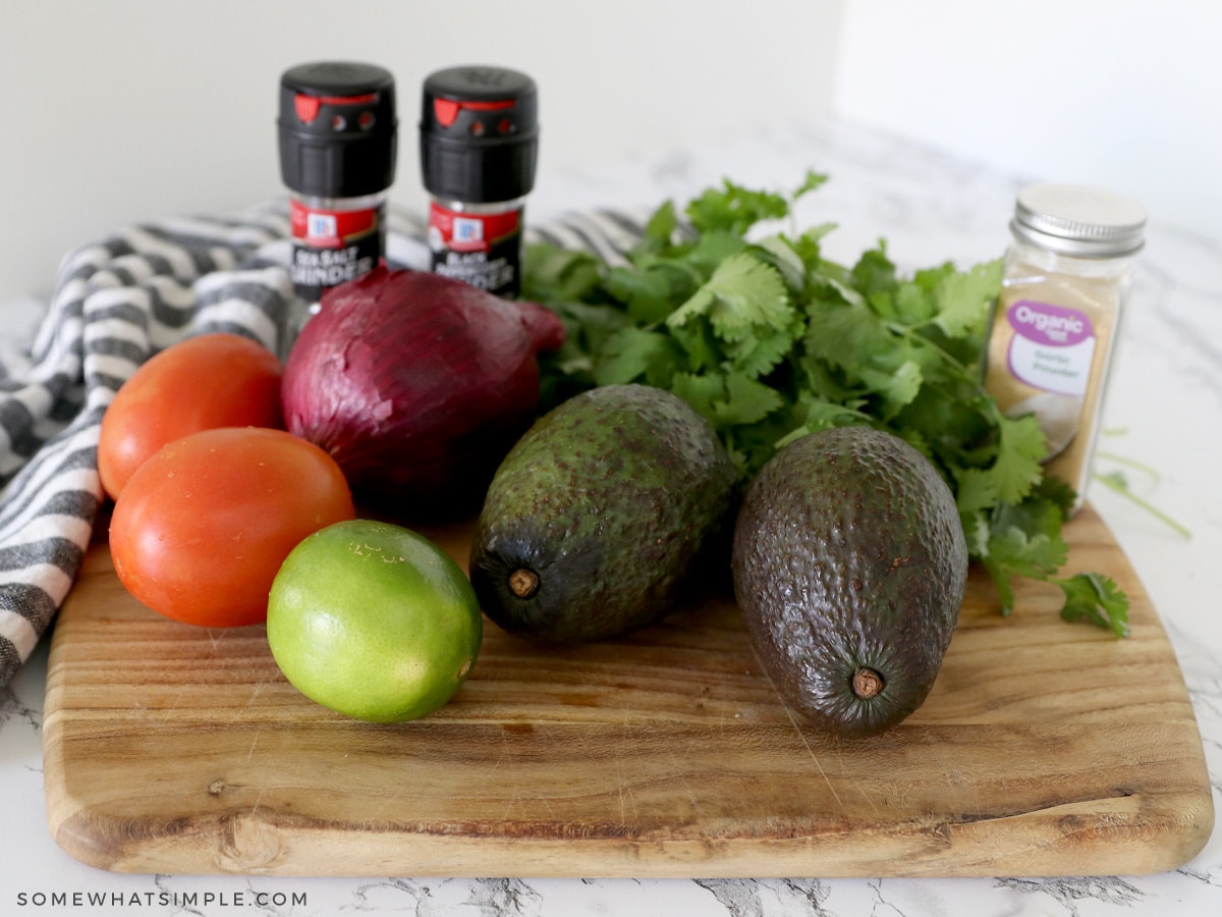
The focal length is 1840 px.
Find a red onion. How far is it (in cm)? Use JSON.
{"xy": [418, 385], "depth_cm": 55.5}
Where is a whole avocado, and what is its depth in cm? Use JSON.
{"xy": [849, 576], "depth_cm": 48.8}
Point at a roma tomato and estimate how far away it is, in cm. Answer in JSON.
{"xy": [222, 520], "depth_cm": 51.0}
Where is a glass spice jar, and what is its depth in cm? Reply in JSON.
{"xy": [1062, 316], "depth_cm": 58.2}
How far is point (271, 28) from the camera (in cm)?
74.2
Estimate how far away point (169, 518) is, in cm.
50.9
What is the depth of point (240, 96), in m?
0.744
